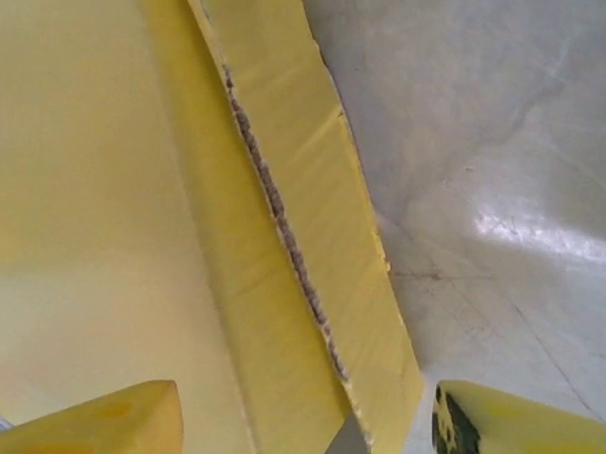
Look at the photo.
the paper box located at (105, 127) left-right relation to gripper = left
fingertips to the paper box located at (105, 127) along approach axis (centimeters) = 3.8
